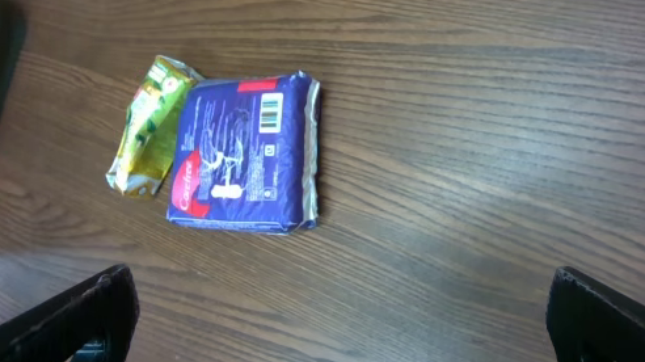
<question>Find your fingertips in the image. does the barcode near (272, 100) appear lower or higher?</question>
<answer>Higher</answer>
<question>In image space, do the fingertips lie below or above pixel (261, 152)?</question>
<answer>Below</answer>
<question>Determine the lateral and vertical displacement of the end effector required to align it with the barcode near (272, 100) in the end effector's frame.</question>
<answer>Left by 56mm and down by 47mm</answer>
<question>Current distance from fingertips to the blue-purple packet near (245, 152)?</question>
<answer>259mm</answer>
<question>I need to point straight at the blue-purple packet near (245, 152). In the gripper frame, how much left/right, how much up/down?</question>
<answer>Left by 77mm and down by 85mm</answer>
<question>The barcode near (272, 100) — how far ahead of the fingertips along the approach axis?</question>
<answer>251mm</answer>
